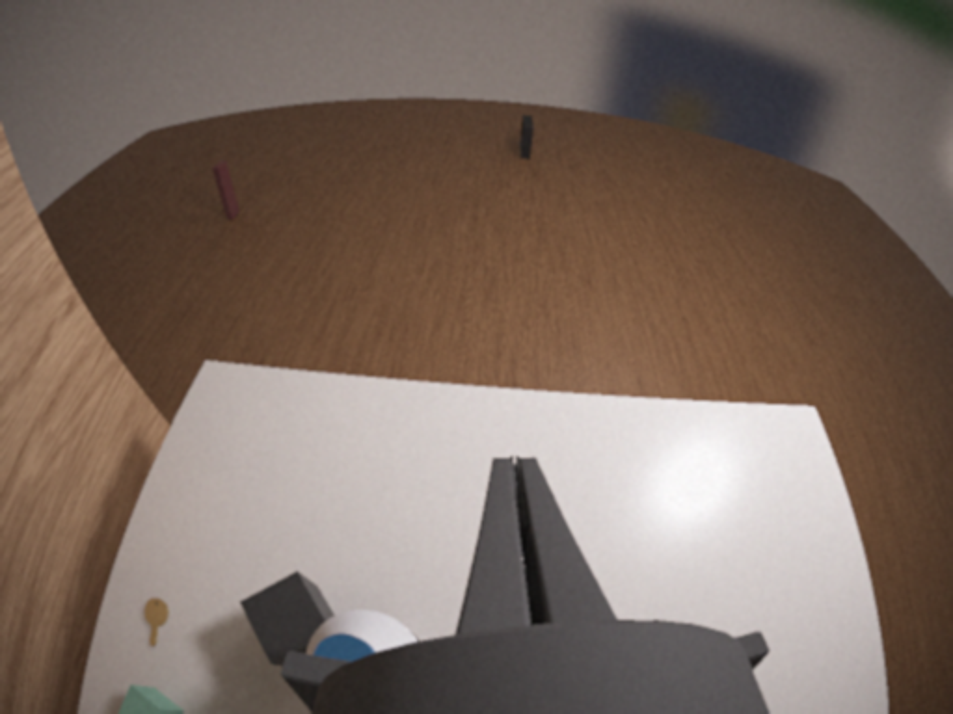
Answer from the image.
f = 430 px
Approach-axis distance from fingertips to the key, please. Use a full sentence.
Looking down the gripper's axis, the fingertips are behind the key by 3.7 centimeters.
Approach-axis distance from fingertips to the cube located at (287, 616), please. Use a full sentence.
Looking down the gripper's axis, the fingertips are behind the cube located at (287, 616) by 4.7 centimeters.
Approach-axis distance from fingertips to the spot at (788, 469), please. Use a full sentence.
Looking down the gripper's axis, the fingertips are behind the spot at (788, 469) by 21.0 centimeters.
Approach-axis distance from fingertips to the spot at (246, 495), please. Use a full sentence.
Looking down the gripper's axis, the fingertips are behind the spot at (246, 495) by 17.0 centimeters.
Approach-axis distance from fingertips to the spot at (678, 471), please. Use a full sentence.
Looking down the gripper's axis, the fingertips are behind the spot at (678, 471) by 21.6 centimeters.
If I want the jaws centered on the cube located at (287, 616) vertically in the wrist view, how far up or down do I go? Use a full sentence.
In the tool frame, the up-or-down offset from the tool line to the cube located at (287, 616) is 18.2 centimeters down.
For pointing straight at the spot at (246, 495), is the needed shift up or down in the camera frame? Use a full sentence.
In the camera picture, the vertical way to aim at the spot at (246, 495) is down.
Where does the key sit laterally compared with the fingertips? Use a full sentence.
The sideways correction needed to align the end effector with the key is 30.0 centimeters left.
